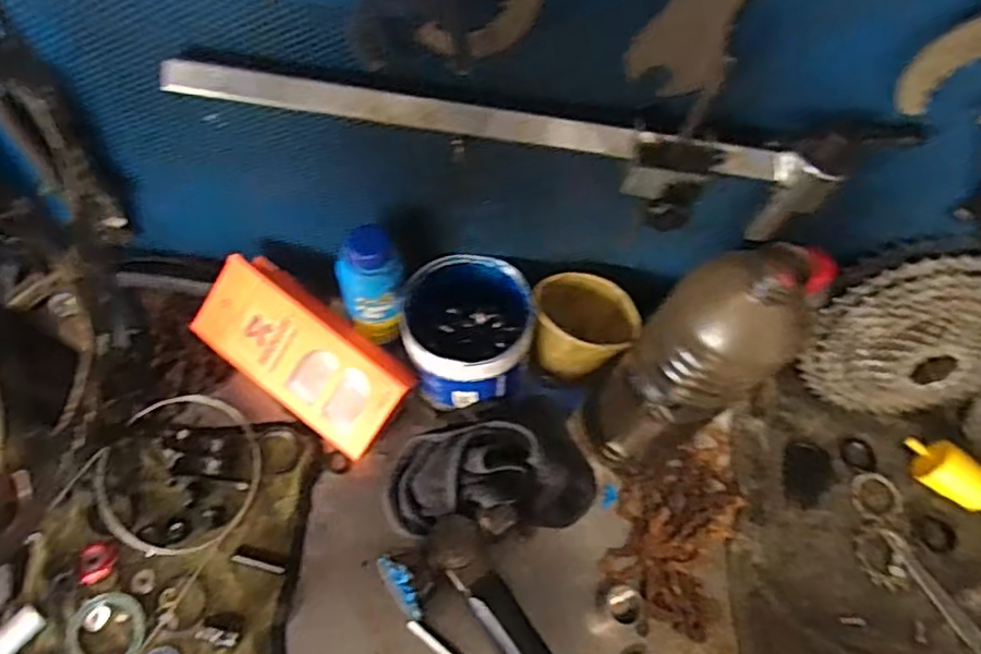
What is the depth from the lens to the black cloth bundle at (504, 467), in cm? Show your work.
Edges: (384, 492), (596, 476)
Physical span parallel to the image plane ≈ 16.8 cm
Span in pixels = √((596 - 384)² + (492 - 476)²) = 213 px
Focal length ≈ 680 px
Depth = focal length × physical span / span in pixels = 680 × 16.8 / 213 = 53.6 cm
